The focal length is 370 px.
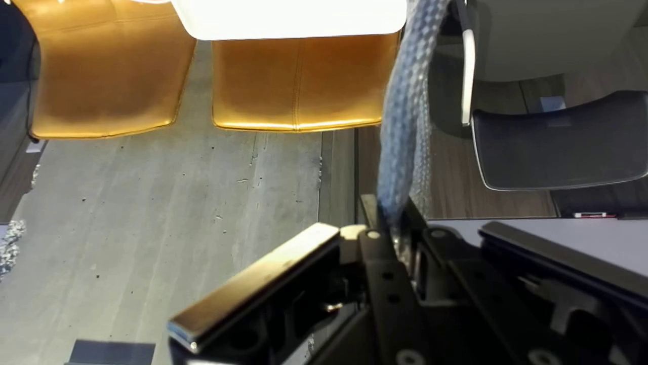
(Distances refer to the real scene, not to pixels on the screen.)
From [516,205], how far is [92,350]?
1271mm

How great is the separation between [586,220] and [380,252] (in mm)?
1401

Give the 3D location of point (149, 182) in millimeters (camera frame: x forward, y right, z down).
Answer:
(852, -399, 0)

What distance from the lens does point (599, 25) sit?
108.4 cm

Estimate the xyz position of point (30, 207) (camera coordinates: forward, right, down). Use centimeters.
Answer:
(87.3, -68.8, 5.9)

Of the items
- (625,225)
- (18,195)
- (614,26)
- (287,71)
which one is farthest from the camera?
(625,225)

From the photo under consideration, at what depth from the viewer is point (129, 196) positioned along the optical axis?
84.5 centimetres

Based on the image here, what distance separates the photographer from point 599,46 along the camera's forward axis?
1.150 metres

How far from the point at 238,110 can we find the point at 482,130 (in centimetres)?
80.9

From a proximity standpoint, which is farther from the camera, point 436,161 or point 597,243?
point 436,161

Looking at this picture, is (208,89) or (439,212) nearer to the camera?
(208,89)

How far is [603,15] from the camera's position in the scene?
1053 mm

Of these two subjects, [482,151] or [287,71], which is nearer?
[287,71]

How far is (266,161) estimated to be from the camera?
82.7 centimetres

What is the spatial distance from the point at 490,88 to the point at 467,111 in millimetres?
511

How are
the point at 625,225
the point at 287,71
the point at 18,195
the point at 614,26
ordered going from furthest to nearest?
1. the point at 625,225
2. the point at 614,26
3. the point at 18,195
4. the point at 287,71

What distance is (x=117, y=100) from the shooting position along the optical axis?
2.553 feet

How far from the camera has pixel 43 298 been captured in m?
0.760

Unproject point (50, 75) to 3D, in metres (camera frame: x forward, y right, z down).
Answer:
(0.829, -0.608, -0.238)

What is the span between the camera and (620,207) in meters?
1.229

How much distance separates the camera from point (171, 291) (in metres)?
0.726

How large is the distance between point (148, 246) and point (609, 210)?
4.558 feet

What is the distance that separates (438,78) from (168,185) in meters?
1.247
